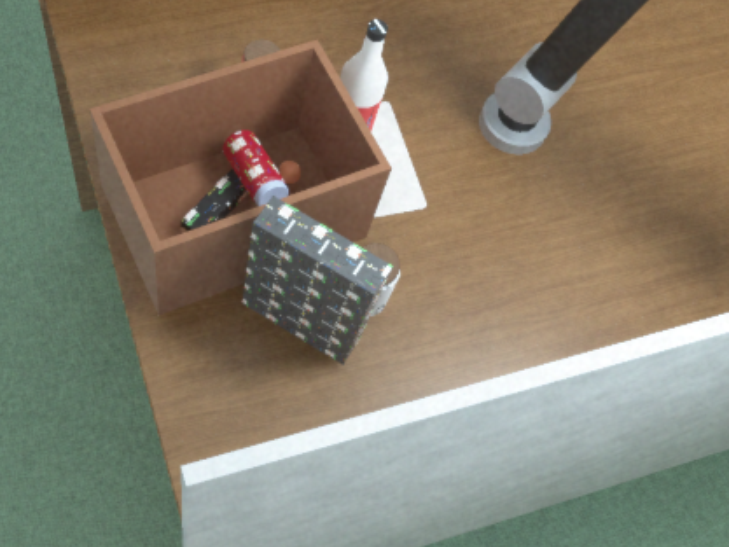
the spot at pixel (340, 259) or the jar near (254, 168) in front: the spot at pixel (340, 259)
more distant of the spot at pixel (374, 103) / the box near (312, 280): the spot at pixel (374, 103)
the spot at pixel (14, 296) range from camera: 2.26 m
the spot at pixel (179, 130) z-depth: 1.48 m
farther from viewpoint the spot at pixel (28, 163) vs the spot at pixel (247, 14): the spot at pixel (28, 163)
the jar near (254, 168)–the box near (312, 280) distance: 0.28 m
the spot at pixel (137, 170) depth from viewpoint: 1.53 m
